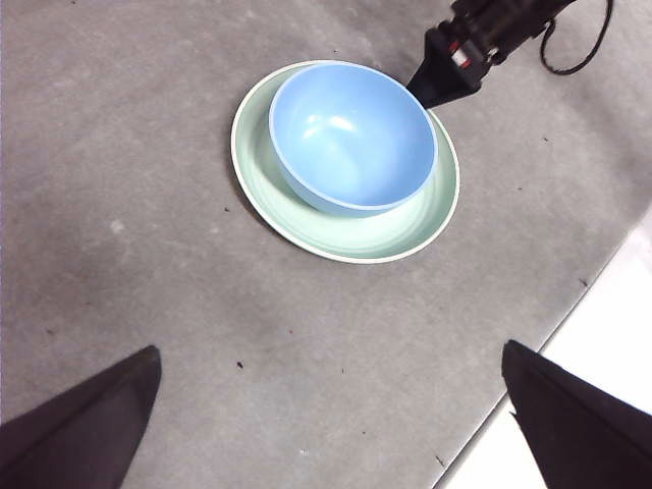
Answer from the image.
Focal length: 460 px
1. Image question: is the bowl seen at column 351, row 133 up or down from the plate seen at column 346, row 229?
up
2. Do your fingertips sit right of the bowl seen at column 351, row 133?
no
